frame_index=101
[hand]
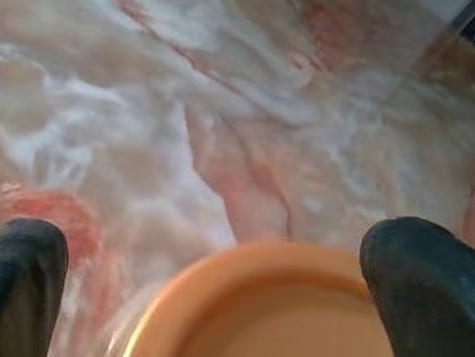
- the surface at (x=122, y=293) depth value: 16.3 cm.
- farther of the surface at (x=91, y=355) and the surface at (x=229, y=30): The surface at (x=229, y=30).
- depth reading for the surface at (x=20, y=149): 18.4 cm.
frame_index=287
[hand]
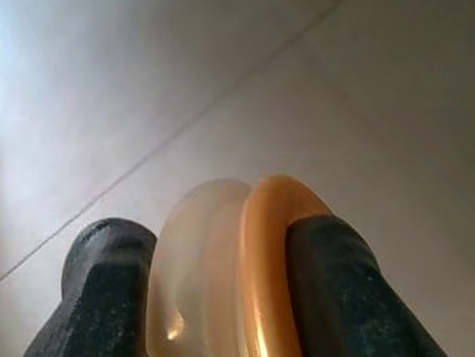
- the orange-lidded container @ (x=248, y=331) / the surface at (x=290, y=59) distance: 66.1 cm.
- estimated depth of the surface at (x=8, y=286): 58.7 cm.
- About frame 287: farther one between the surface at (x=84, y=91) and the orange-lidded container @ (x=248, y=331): The surface at (x=84, y=91).
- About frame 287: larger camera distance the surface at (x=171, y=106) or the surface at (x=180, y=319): The surface at (x=171, y=106).
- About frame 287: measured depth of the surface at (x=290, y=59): 69.8 cm.
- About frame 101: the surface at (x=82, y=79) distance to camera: 23.6 cm.
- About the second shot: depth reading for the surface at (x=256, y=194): 8.8 cm.
